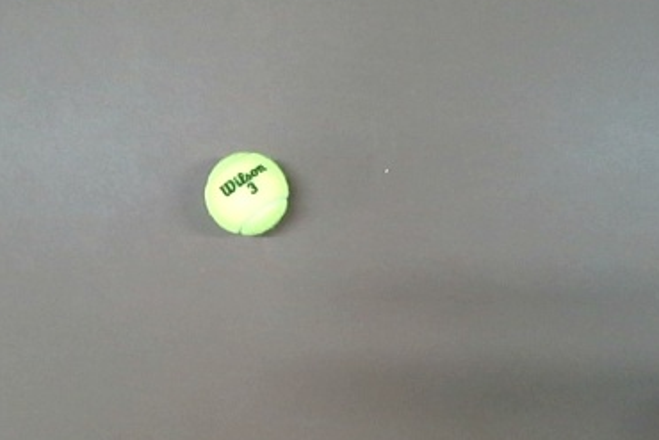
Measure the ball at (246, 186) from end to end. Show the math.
True size ≈ 6.6 cm
Endpoints: (246, 152), (246, 234)
Size in the image = 234 − 152 = 82 px
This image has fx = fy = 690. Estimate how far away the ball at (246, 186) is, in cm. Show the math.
Distance from the camera = focal length × true size / size in the image = 690 × 6.6 / 82 = 55.5 cm
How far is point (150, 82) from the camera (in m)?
0.602
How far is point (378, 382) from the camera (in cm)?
61.9
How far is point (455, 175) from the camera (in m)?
0.600
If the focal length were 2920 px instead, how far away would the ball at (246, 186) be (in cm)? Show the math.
Distance from the camera = focal length × true size / size in the image = 2920 × 6.6 / 82 = 235.0 cm
